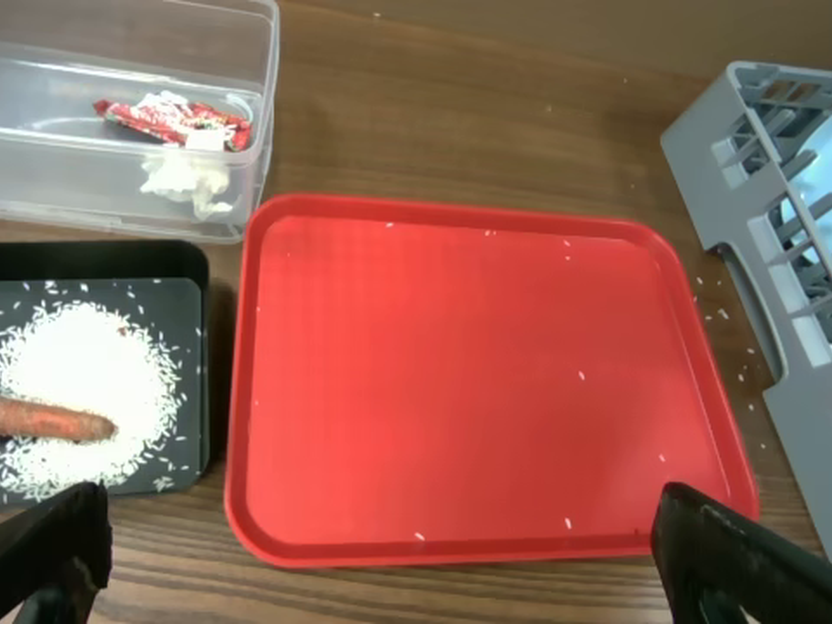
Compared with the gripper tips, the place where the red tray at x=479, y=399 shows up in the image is higher.
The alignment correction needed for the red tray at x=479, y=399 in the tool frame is 75 millimetres to the right and 187 millimetres down.
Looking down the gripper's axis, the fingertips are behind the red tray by 303 millimetres.
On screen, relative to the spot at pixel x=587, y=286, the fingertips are lower.
